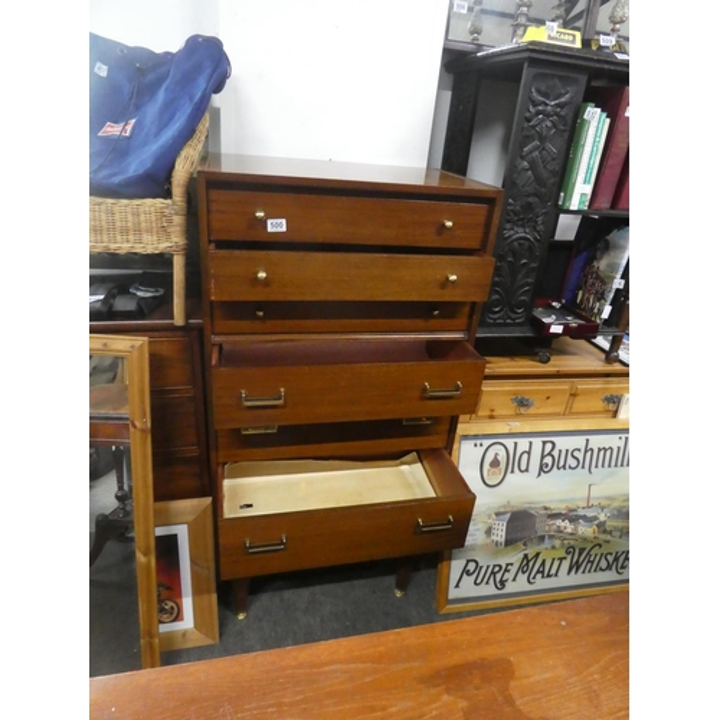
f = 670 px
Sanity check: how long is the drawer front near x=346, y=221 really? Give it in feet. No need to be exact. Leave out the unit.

2

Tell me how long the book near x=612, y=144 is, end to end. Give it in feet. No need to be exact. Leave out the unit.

1

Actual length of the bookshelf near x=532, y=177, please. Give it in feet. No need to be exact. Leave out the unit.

3

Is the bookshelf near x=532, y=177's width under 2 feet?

yes

